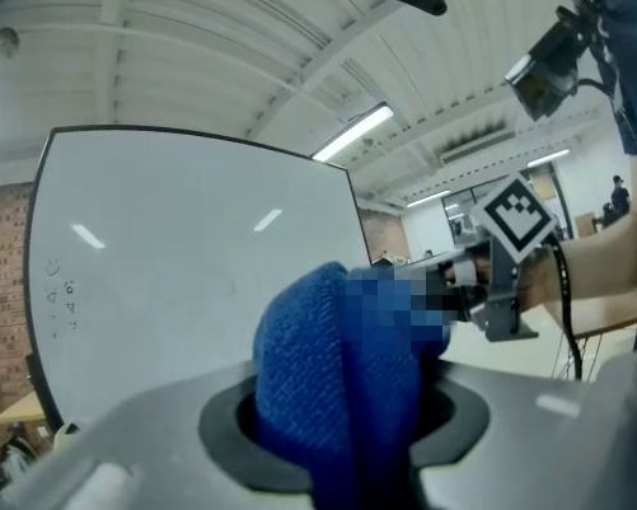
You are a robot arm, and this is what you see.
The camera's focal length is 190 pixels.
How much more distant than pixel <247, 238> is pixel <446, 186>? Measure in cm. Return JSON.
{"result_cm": 262.3}
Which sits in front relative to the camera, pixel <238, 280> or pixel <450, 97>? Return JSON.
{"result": "pixel <238, 280>"}
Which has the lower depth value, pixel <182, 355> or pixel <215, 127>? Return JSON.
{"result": "pixel <182, 355>"}
